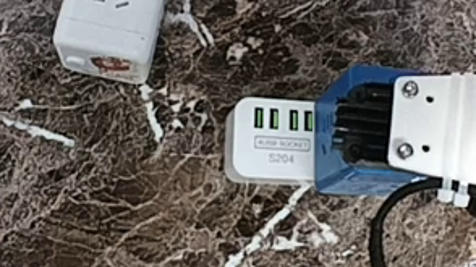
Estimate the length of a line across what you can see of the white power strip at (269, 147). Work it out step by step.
Actual size ≈ 5.1 cm
Edge pixels: (268, 183), (271, 99)
Apparent size = √((271 - 268)² + (183 - 99)²) = 84 px
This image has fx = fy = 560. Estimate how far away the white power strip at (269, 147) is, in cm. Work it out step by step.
Depth = focal length × actual size / apparent size = 560 × 5.1 / 84 = 34.0 cm
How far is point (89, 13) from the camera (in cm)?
30.8
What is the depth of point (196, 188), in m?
0.35
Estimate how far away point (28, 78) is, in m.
0.35
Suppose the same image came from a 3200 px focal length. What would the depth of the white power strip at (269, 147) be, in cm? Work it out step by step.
Depth = focal length × actual size / apparent size = 3200 × 5.1 / 84 = 194.3 cm
